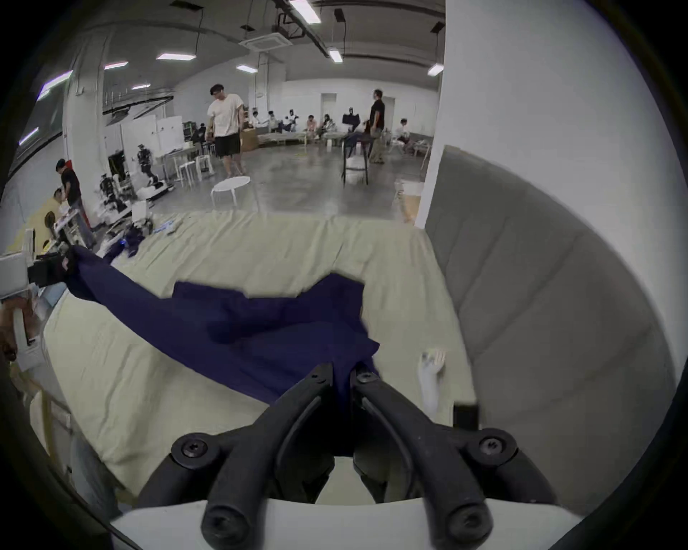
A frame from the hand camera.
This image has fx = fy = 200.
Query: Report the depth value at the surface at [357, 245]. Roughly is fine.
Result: 71cm
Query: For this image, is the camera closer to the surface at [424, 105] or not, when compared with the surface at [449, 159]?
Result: No
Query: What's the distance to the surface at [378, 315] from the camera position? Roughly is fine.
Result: 49cm
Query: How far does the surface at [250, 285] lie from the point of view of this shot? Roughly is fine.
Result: 54cm
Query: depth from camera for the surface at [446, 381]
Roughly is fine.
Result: 36cm
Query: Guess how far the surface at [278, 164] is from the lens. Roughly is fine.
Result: 382cm
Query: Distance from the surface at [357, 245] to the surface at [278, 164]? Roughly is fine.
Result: 412cm
